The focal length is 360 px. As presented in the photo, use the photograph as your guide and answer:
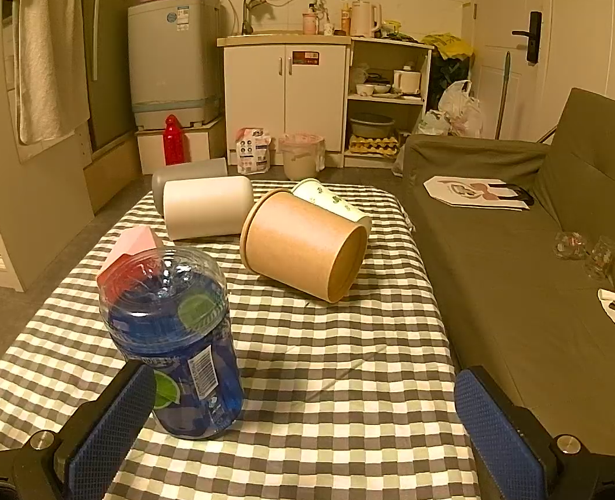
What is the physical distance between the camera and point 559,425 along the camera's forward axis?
39.3 cm

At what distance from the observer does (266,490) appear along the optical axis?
0.559 feet

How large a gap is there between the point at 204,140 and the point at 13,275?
1.27m

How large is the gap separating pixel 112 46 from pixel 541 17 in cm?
212.5

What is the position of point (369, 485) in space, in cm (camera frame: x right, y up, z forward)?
(3.6, -13.6, 17.4)

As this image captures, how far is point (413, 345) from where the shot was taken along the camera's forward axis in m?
0.27

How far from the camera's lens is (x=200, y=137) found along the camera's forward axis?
1.92 meters

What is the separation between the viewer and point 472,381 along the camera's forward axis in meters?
0.09

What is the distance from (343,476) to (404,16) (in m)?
2.49

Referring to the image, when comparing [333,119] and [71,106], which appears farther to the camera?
[333,119]

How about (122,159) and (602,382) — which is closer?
(602,382)

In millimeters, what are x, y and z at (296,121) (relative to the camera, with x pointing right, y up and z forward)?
(-65, 735, 1969)

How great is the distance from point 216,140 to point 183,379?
204.5 cm

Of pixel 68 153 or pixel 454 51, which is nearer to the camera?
pixel 68 153

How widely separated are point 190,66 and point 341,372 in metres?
1.94

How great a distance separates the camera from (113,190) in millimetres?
1749

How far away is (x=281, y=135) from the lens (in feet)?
6.61

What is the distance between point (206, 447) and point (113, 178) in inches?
75.22

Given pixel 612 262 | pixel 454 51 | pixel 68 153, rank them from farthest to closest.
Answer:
pixel 454 51, pixel 68 153, pixel 612 262

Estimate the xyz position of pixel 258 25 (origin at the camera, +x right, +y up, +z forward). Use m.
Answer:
(-0.319, 1.462, 2.004)

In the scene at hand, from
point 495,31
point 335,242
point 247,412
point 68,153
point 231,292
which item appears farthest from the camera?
point 495,31

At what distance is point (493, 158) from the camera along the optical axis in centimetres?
112.3

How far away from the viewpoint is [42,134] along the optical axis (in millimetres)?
1050
